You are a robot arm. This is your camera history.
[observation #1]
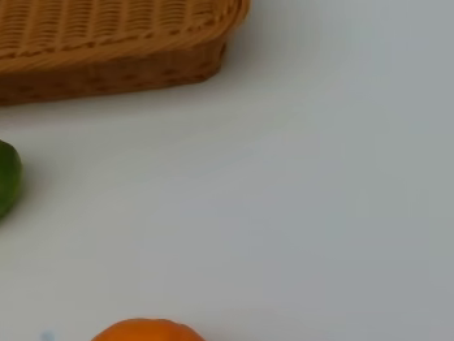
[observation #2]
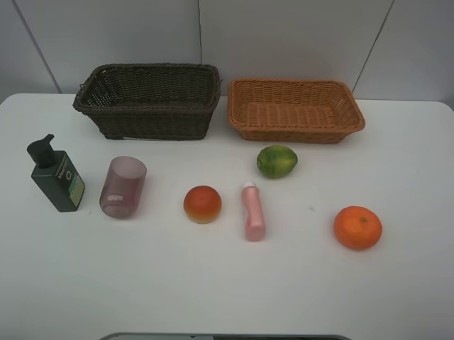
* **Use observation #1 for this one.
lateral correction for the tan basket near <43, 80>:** left 14 cm
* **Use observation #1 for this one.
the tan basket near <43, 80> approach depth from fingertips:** 38 cm
